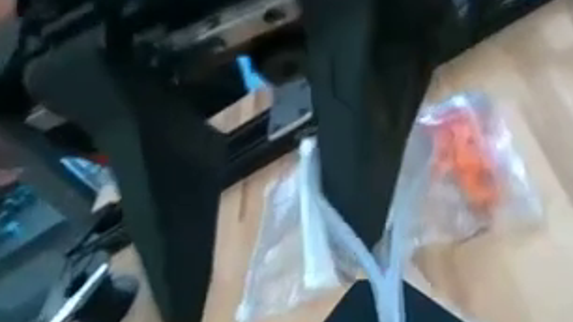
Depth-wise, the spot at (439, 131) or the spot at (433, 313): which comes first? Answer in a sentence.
In the comparison between the spot at (439, 131) and the spot at (433, 313), the closer to the camera is the spot at (433, 313).
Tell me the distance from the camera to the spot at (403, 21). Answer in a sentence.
The depth at the spot at (403, 21) is 14.8 cm.
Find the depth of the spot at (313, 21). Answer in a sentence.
The depth at the spot at (313, 21) is 14.0 cm.
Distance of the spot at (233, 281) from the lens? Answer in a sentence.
From the viewpoint of this photo, the spot at (233, 281) is 50.8 cm away.
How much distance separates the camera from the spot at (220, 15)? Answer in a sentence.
As far as I can tell, the spot at (220, 15) is 17.6 cm from the camera.
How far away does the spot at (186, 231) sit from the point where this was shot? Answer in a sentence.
As far as I can tell, the spot at (186, 231) is 16.0 cm from the camera.
